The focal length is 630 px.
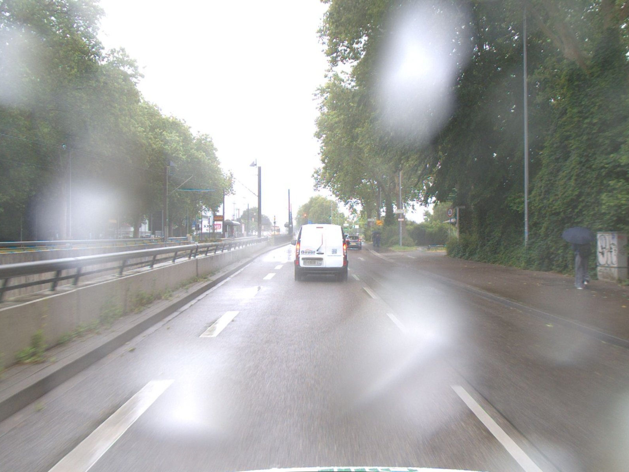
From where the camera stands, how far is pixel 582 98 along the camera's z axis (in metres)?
20.7

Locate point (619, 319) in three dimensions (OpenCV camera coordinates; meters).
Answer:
(5.31, 1.39, 10.88)

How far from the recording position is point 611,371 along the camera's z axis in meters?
7.34

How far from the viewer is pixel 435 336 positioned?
31.6ft

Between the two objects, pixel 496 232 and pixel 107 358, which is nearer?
pixel 107 358

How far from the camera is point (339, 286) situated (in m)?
18.3

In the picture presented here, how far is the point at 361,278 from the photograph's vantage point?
71.0 feet

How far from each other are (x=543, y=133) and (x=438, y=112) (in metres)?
4.55

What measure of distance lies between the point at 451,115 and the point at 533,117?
164 inches

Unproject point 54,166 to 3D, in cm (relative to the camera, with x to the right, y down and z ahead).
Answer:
(-2620, -661, 6474)

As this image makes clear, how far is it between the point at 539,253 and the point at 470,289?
6.58 metres

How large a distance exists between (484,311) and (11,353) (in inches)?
365

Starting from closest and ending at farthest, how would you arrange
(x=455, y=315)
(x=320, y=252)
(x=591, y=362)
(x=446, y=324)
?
(x=591, y=362) < (x=446, y=324) < (x=455, y=315) < (x=320, y=252)

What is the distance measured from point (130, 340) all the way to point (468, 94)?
22.9 m

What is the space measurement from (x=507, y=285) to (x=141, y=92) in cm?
4285

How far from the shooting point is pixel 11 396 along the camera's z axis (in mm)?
5551

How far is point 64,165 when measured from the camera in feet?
233

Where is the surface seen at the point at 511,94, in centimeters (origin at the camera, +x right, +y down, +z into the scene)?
(1061, -725, 3379)

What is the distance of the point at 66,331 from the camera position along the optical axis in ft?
26.0

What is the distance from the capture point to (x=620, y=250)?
59.8ft

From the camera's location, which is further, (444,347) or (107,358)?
(444,347)

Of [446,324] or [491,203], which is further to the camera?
[491,203]

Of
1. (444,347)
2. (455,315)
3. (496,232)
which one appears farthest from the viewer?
(496,232)
